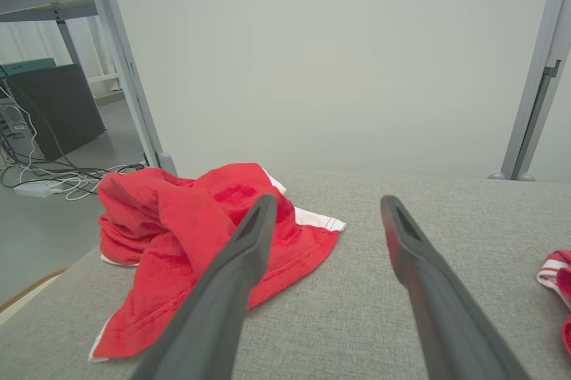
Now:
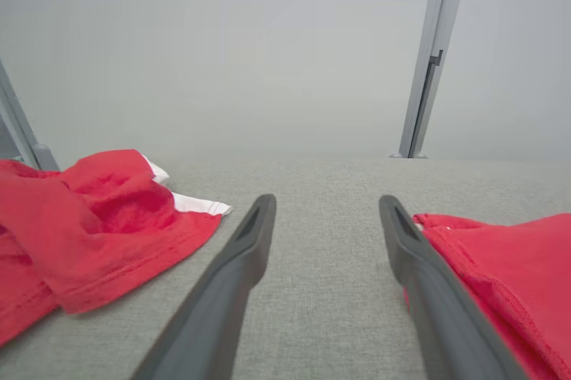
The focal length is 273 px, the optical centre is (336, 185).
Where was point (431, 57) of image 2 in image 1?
[546, 68]
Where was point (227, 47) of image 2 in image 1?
[327, 67]
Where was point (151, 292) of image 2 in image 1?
[282, 302]
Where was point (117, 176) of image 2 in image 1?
[244, 187]
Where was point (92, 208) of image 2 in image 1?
[230, 216]
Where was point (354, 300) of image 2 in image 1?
hidden
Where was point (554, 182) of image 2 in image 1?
out of view
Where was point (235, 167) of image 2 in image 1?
[340, 182]
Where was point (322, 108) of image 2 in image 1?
[416, 124]
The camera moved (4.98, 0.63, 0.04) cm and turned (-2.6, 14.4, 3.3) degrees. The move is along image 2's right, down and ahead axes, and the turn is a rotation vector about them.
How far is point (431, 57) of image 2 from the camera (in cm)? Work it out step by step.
Same point in image 1: (546, 68)
Lens distortion: too large to triangulate
Depth by eye ≈ 63.5 cm
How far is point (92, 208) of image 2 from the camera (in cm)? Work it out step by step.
Same point in image 1: (230, 216)
Lens distortion: too large to triangulate
Depth by eye ≈ 22.5 cm
